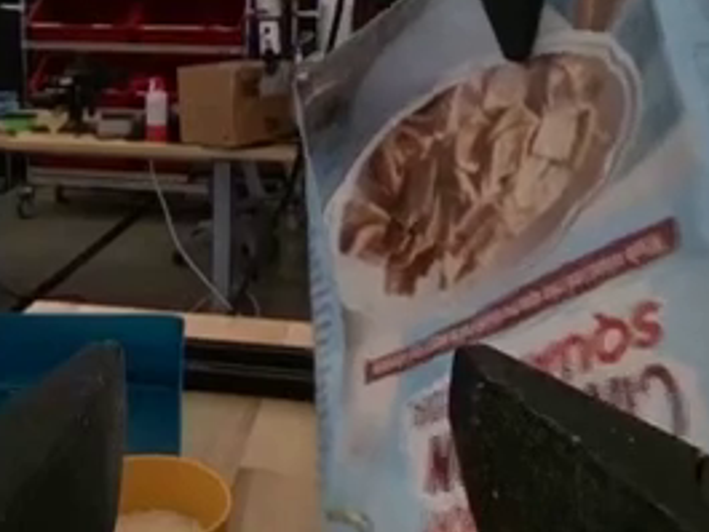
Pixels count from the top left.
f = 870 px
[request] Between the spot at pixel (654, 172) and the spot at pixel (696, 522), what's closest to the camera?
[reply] The spot at pixel (696, 522)
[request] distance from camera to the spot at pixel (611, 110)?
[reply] 32 centimetres
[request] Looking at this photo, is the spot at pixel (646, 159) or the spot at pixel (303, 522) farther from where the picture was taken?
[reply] The spot at pixel (303, 522)
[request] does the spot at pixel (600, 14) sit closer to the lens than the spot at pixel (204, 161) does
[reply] Yes
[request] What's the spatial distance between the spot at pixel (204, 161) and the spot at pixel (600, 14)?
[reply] 238 centimetres
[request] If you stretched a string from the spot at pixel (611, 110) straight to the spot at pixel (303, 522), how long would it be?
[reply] 36 centimetres
